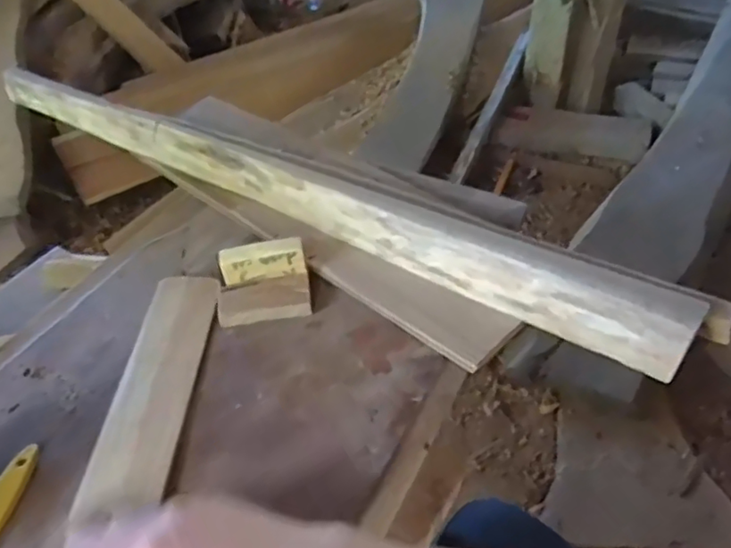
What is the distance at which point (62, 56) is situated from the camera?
2111 millimetres

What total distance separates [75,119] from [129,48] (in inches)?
62.63

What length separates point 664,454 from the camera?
1201mm

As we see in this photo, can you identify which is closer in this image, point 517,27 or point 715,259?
point 715,259

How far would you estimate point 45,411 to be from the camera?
493 millimetres

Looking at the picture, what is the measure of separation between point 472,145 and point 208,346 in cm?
144.7

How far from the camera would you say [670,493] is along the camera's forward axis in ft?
3.781

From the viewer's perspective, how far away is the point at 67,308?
0.578m

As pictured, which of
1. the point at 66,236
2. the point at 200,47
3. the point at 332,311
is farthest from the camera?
the point at 200,47

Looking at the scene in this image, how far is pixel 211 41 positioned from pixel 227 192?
7.056 feet

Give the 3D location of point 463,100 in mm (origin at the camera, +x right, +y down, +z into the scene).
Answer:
(315, -559, 1990)

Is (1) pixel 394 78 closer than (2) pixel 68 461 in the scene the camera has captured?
No

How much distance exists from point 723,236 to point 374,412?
4.583 feet

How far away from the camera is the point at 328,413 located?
0.471m

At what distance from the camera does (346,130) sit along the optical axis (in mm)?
1957

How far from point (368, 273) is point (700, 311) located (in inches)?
10.45

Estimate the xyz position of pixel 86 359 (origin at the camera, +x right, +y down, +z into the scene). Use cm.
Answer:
(-24.2, 7.4, 52.8)

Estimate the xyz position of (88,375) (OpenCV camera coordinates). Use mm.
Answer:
(-234, 86, 515)

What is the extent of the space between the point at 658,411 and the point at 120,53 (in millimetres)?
2012

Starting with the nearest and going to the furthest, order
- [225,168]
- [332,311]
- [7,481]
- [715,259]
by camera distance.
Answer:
1. [7,481]
2. [332,311]
3. [225,168]
4. [715,259]

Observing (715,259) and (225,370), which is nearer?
(225,370)

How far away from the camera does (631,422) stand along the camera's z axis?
4.066 feet

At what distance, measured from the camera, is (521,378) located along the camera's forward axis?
136.0 cm
